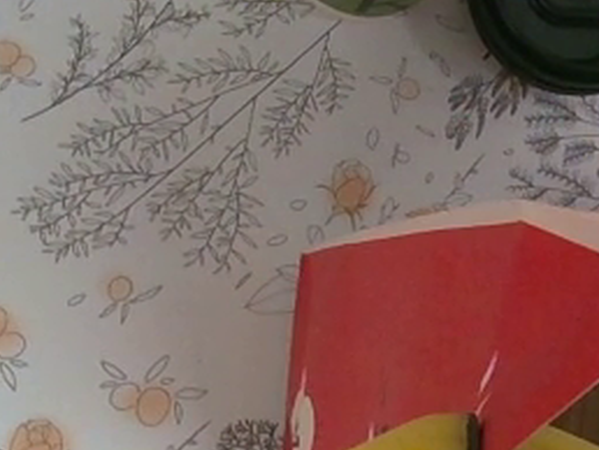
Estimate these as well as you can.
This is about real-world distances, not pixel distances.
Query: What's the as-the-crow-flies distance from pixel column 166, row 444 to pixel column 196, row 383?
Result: 2.2 cm
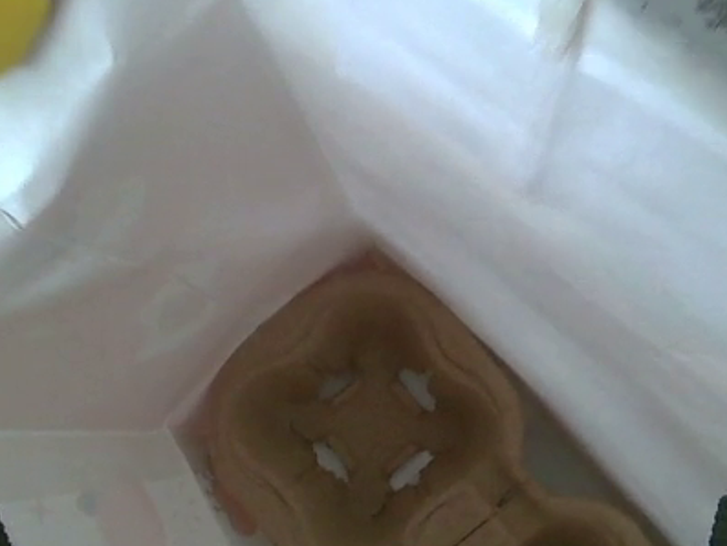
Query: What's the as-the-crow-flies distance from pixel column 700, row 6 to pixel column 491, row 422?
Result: 23.0 cm
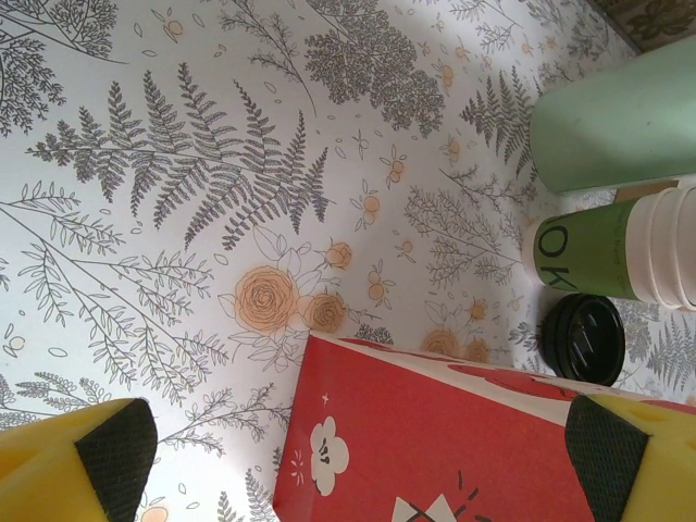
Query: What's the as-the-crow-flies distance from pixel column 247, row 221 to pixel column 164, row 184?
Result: 4.9 cm
